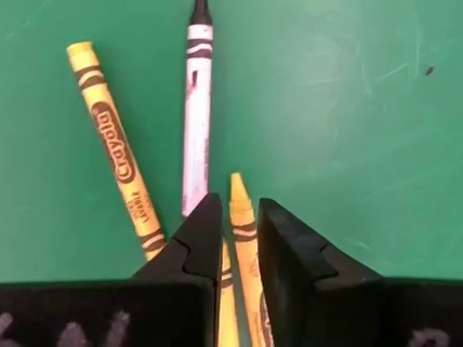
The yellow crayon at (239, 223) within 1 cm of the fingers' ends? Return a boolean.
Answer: False
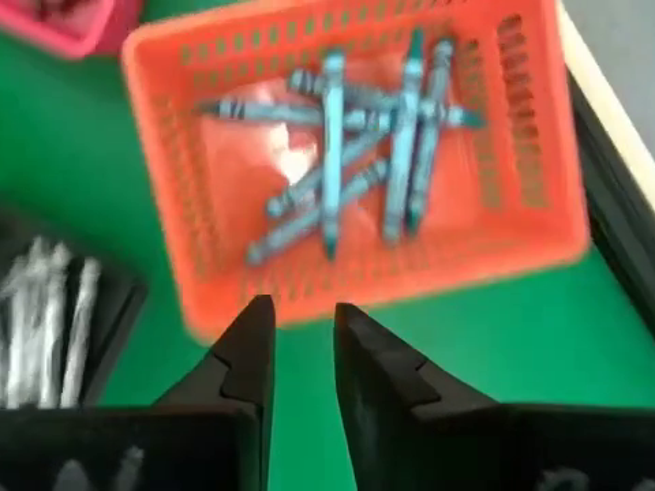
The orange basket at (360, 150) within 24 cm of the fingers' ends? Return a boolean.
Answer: True
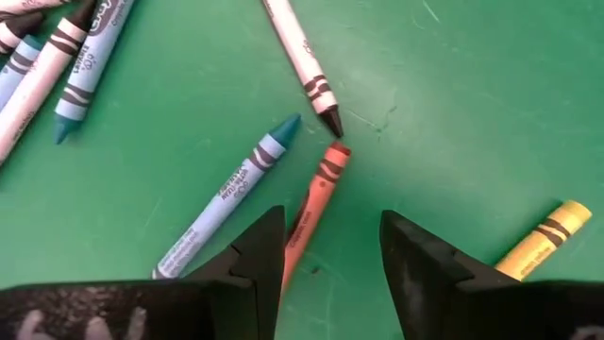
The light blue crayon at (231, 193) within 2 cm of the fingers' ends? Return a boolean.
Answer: False
